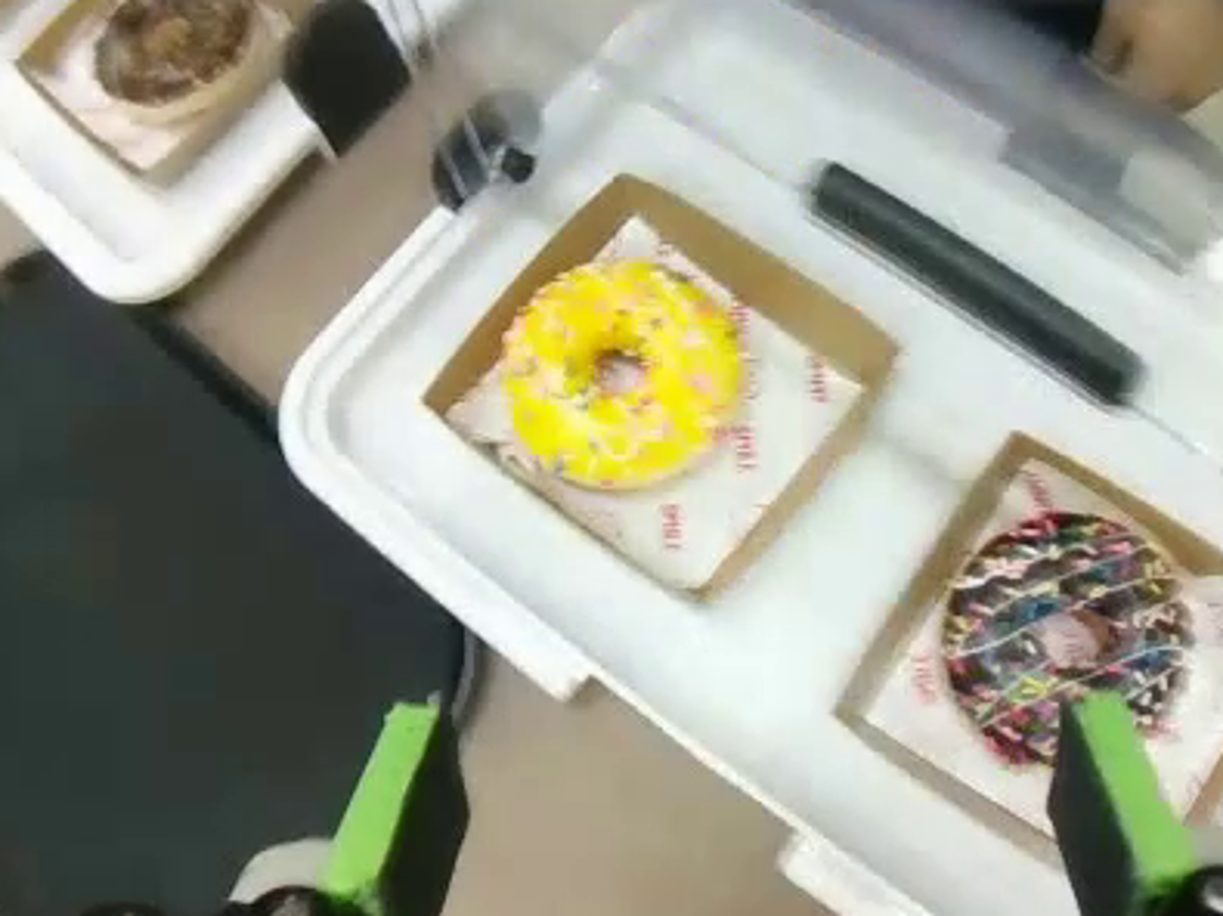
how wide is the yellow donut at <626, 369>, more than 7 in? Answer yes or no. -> No
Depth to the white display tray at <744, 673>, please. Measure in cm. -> About 39.0 cm
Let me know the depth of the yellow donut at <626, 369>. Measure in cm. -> About 40.8 cm
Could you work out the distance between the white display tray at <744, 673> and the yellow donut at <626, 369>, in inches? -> About 4.6 in
